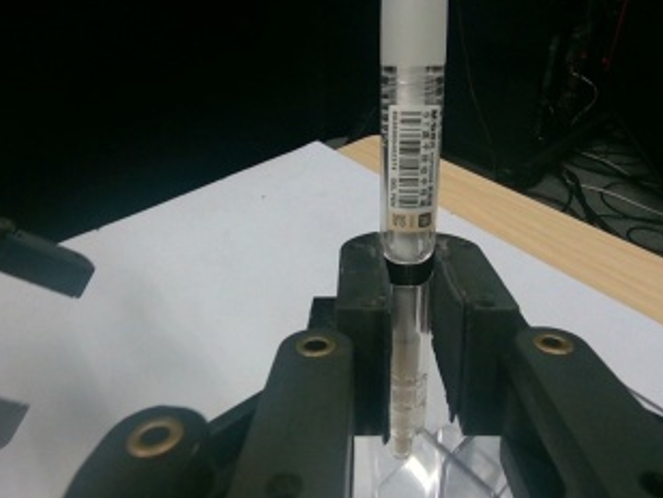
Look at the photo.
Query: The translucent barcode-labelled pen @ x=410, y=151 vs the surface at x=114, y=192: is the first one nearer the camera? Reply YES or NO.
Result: YES
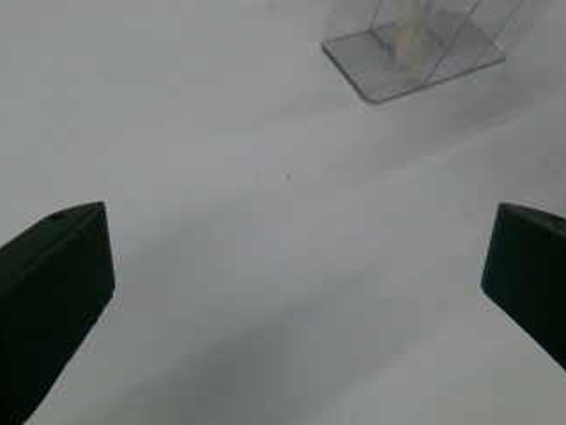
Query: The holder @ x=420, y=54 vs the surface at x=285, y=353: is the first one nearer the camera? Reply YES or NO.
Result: NO
